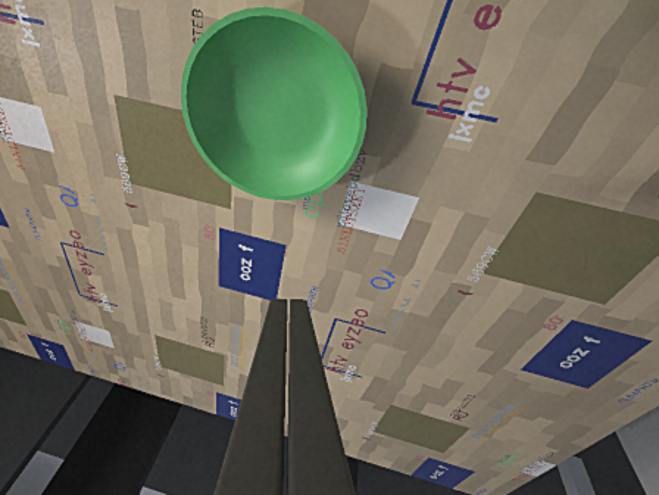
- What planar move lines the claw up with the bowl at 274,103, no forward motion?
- 8 millimeters to the left, 73 millimeters up
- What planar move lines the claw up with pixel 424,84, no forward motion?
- 63 millimeters to the right, 81 millimeters up
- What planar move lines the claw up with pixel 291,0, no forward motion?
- 1 millimeter to the right, 116 millimeters up
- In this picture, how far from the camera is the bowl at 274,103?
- about 179 millimeters
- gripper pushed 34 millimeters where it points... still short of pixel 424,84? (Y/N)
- Y
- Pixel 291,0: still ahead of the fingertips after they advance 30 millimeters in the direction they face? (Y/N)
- Y
